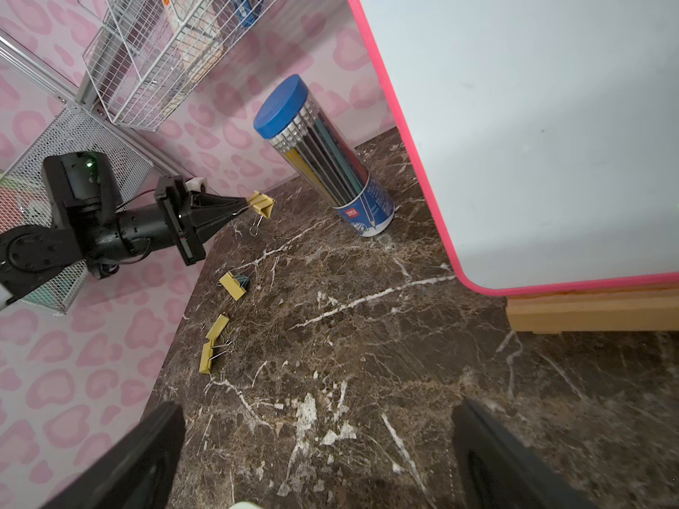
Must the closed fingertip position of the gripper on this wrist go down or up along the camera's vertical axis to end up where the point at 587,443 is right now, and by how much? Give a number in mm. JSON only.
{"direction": "down", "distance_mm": 67}

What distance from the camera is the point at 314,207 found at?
0.540 meters

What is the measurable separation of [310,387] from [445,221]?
254mm

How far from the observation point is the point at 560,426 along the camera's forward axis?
21.7cm

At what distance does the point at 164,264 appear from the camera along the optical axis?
0.707 metres

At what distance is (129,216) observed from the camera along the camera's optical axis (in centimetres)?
32.2

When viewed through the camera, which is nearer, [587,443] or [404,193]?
[587,443]

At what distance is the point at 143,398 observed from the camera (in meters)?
0.628

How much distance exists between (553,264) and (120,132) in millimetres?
810

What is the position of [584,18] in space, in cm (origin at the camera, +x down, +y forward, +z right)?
(-9.6, 13.6, 10.6)

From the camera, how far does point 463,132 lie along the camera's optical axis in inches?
6.94

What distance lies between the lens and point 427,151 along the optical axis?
18.9 cm

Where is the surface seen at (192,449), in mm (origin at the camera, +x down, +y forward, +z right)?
(292, 433, -236)

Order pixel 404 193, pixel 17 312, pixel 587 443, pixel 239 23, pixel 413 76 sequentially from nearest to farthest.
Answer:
pixel 413 76
pixel 587 443
pixel 239 23
pixel 404 193
pixel 17 312

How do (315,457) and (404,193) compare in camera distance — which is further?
(404,193)

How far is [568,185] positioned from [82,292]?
80.3 cm

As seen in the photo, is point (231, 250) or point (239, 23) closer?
point (239, 23)

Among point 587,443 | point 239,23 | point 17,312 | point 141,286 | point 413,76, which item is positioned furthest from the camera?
point 141,286

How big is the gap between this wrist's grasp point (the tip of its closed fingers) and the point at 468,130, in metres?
0.165

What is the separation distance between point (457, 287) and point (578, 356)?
103 millimetres

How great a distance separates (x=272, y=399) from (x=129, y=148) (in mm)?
578

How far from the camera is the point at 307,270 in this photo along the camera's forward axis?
1.533ft

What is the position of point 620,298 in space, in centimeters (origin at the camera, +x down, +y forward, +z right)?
(2.4, 18.4, 16.4)

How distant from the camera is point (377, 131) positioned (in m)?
0.543

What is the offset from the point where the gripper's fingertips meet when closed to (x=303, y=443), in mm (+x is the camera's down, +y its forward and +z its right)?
(153, 232, -35)

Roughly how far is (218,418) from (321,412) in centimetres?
20.8

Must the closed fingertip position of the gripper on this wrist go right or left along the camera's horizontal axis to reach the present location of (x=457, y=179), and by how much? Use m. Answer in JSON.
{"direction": "right", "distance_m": 0.084}
